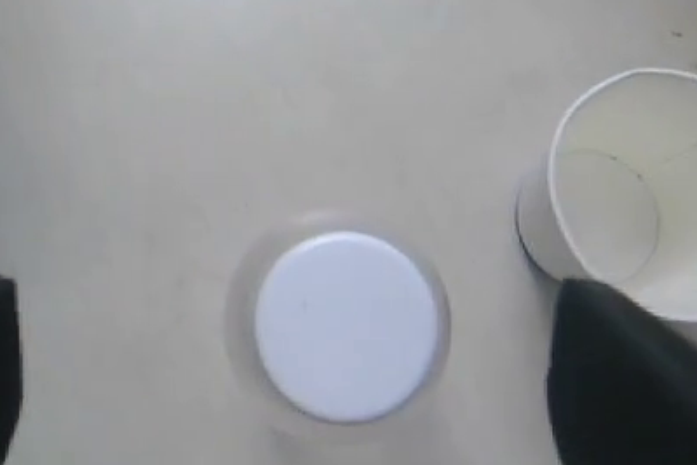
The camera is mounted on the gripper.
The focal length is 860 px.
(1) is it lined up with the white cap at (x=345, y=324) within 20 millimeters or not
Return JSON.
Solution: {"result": false}
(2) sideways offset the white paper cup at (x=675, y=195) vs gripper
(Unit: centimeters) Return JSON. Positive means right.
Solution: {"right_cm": 14}
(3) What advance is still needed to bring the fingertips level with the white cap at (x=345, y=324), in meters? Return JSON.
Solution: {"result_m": 0.05}
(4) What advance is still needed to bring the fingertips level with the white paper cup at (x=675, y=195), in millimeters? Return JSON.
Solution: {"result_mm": 185}
